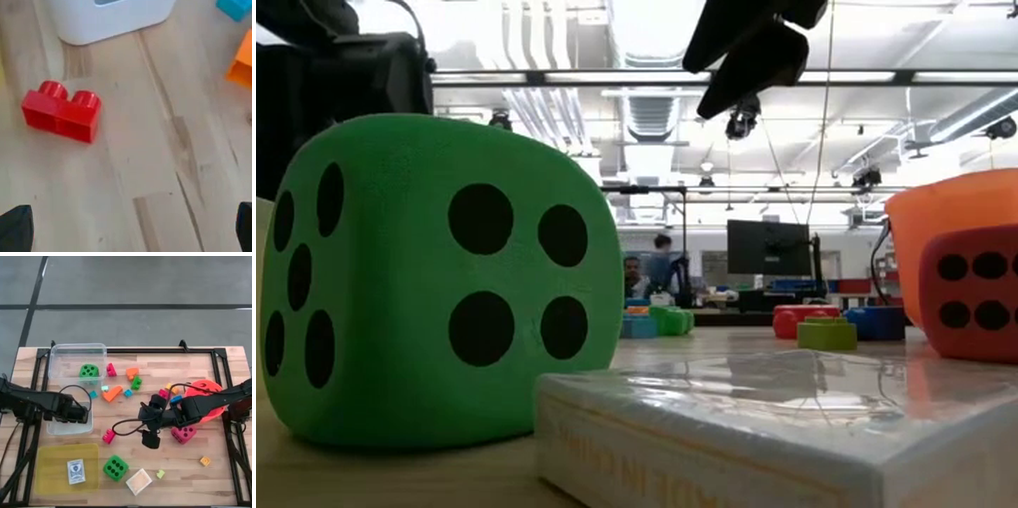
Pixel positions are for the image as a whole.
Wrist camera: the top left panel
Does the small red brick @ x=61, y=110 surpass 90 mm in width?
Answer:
No.
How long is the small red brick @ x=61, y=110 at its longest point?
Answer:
64 mm.
